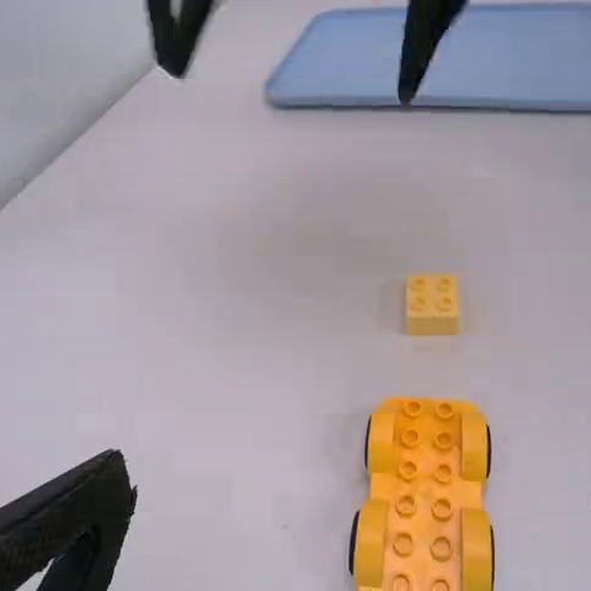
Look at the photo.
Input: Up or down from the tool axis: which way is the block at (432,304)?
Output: down
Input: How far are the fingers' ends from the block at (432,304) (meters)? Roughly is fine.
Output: 0.21 m
